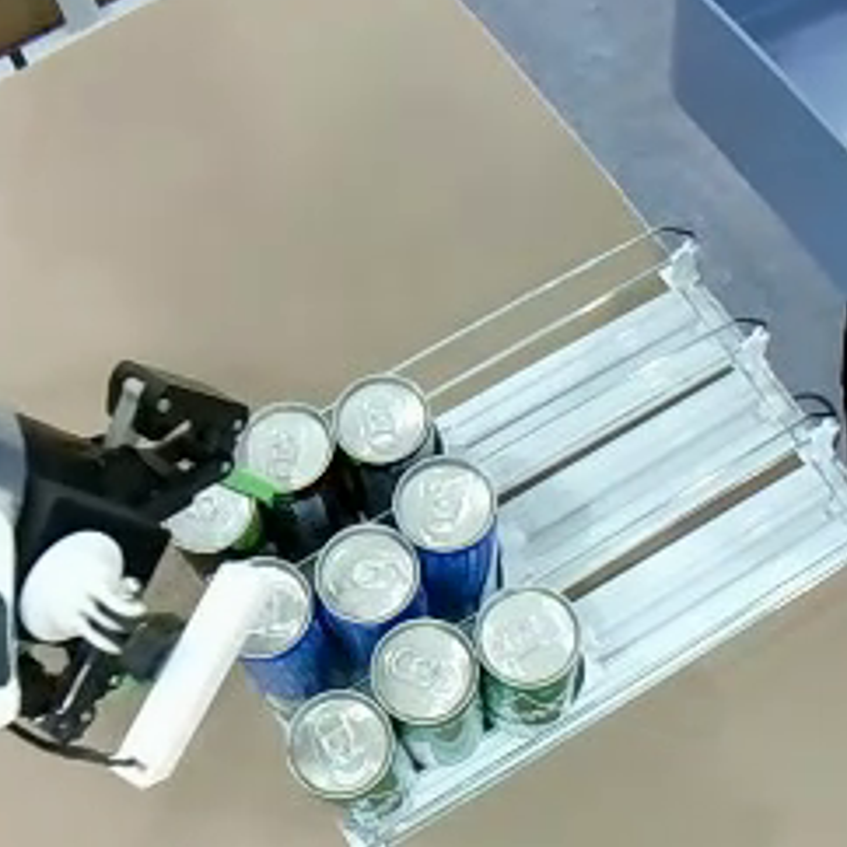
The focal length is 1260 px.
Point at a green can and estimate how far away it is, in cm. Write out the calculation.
Location: (530, 628)
Edges: (480, 662), (578, 653)
Size in pixels = √((578 − 480)² + (662 − 653)²) = 98 px
Actual size ≈ 4.7 cm
Distance from the camera = focal length × actual size / size in pixels = 1260 × 4.7 / 98 = 60.4 cm
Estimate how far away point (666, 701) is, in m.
0.729
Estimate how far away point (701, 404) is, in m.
0.785
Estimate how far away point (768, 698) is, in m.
0.728
